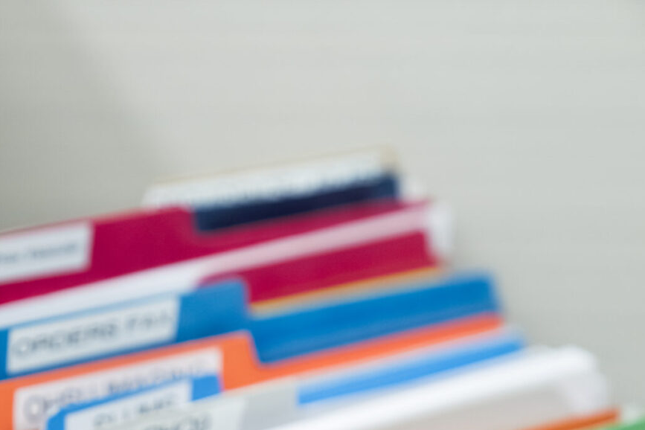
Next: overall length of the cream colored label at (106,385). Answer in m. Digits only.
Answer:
0.067
